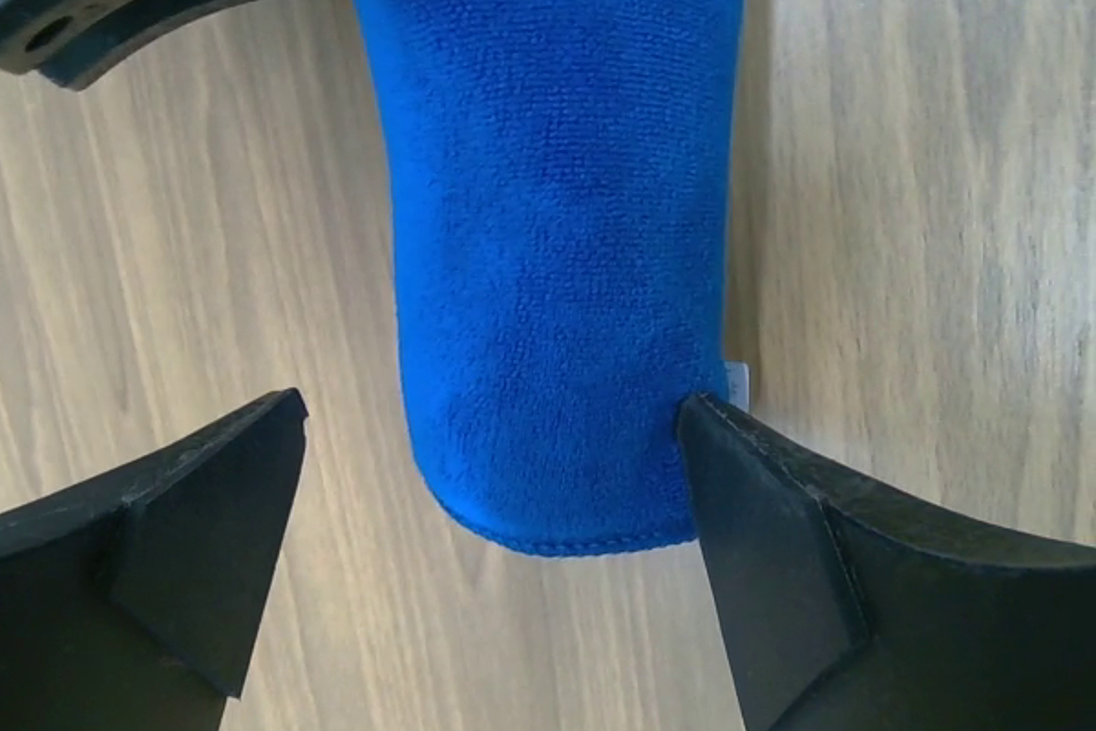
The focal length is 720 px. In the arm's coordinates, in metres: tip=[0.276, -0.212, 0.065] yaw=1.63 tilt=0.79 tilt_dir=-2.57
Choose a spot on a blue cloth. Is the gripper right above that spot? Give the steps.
Blue cloth: at (556, 92)
Going straight down, the gripper lands at: (490, 404)
Offset right in the image ≈ 0.013 m
Offset up in the image ≈ 0.062 m
Image right, in the arm's axes = (cos(yaw), sin(yaw)) = (cos(1.63), sin(1.63)) = (-0.059, 0.998)
Image up, in the arm's axes = (-sin(yaw), cos(yaw)) = (-0.998, -0.059)
Move = offset right · image right + offset up · image up = 0.013 · (-0.059, 0.998) + 0.062 · (-0.998, -0.059) = (-0.063, 0.009) m
New position = tip + move = (0.276, -0.212) + (-0.063, 0.009) = (0.213, -0.203) m
Length of the move = √((-0.063)² + 0.009²) = 0.064 m
Lined up (within 0.02 m)? 0.064 ≥ 0.02, so no
